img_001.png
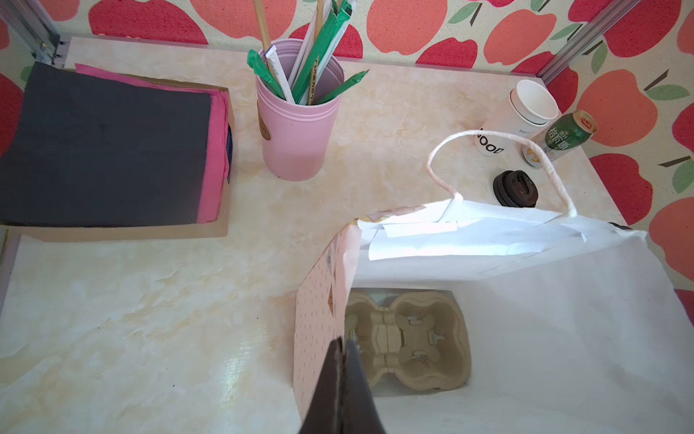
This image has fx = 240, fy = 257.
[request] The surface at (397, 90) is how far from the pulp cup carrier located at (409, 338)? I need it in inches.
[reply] Approx. 18.7 inches
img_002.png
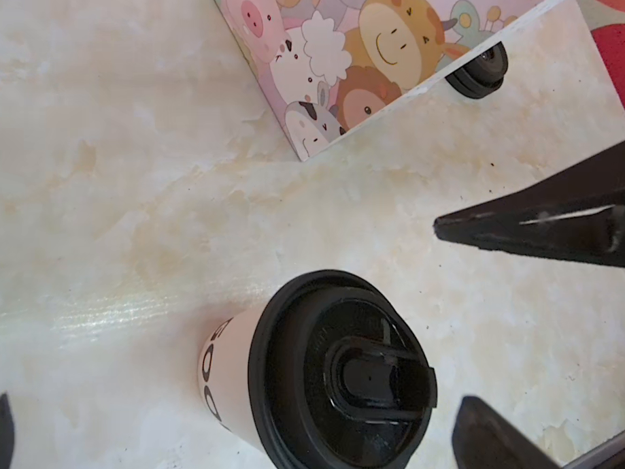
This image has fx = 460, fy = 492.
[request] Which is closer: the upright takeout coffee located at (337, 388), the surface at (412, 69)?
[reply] The upright takeout coffee located at (337, 388)
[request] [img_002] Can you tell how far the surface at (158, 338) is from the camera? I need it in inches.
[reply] Approx. 11.2 inches
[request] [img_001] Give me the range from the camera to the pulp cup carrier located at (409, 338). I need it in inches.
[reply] Approx. 12.6 inches
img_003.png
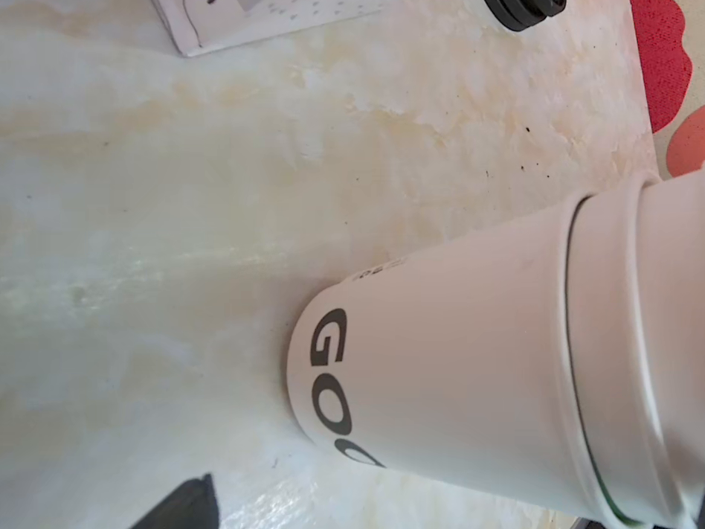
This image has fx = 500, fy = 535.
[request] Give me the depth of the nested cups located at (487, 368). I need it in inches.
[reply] Approx. 4.7 inches
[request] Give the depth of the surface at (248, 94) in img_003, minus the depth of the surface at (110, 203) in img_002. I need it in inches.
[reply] -3.4 inches
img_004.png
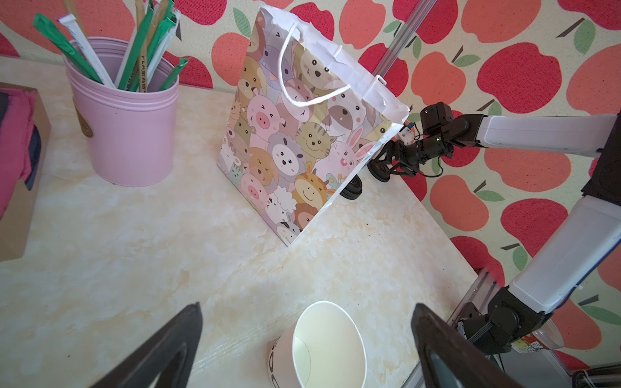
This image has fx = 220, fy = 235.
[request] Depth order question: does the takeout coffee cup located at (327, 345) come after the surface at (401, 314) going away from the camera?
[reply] Nope
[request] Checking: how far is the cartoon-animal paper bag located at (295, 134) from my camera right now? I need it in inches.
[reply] Approx. 11.8 inches
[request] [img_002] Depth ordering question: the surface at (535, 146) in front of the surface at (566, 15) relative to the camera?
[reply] Yep
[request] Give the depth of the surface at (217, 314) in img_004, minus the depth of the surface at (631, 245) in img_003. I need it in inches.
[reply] 7.7 inches
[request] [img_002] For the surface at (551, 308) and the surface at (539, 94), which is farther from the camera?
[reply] The surface at (539, 94)
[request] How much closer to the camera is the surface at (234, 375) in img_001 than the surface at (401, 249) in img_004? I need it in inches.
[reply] 10.2 inches
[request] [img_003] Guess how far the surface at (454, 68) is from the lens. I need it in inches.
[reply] Approx. 11.1 inches
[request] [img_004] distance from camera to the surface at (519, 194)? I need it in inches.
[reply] Approx. 24.1 inches
